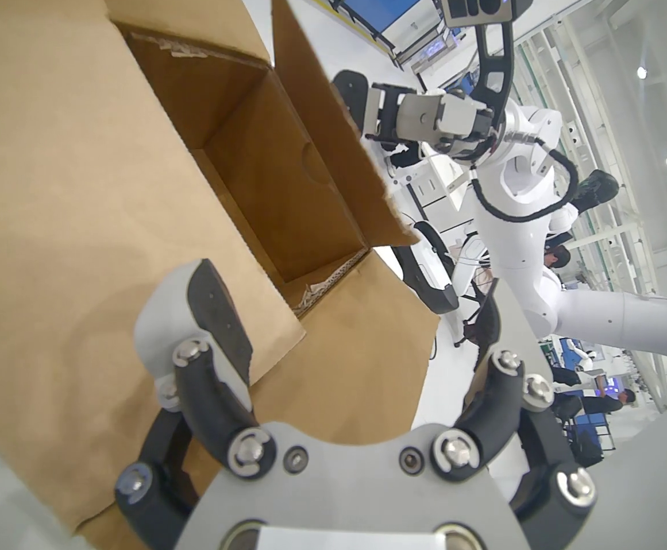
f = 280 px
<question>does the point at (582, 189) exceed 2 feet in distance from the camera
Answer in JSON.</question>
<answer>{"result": true}</answer>
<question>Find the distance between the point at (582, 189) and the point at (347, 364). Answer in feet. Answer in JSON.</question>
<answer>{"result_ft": 6.9}</answer>
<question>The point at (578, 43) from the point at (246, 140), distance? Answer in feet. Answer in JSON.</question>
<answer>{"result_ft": 26.0}</answer>
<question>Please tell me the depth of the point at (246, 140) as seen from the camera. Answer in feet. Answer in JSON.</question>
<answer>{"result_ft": 1.1}</answer>
